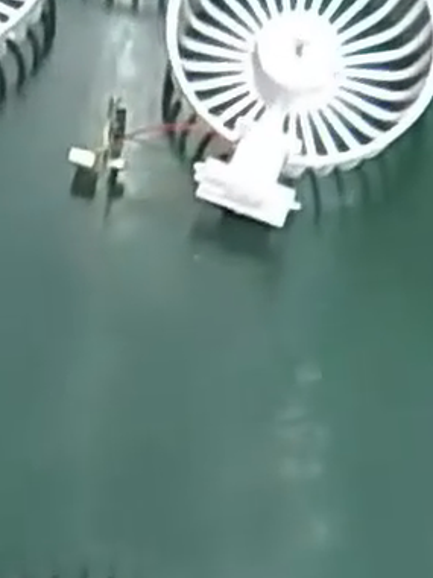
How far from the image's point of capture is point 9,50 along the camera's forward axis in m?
0.364

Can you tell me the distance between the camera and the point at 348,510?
343 mm

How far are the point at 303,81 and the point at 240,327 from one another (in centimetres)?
8.6

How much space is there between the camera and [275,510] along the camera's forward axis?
0.342m

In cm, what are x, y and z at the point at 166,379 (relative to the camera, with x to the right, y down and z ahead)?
(-1.7, 3.0, 35.2)

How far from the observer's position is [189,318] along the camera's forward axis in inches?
14.10

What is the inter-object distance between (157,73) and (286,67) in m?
0.047

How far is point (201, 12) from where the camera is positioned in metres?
0.377

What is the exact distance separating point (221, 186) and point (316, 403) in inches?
3.09

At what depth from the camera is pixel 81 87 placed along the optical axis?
14.62 inches

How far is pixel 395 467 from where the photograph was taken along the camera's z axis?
347mm

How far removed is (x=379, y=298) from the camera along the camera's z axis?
36.1 centimetres

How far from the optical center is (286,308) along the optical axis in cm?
35.9

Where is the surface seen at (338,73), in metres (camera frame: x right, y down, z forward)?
(0.041, -0.073, 0.361)

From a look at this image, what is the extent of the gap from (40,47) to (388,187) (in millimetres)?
133

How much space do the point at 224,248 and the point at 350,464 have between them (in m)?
0.084

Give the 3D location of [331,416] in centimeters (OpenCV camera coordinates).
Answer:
(3.8, 4.2, 35.0)

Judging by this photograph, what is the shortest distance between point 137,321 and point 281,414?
2.27 inches
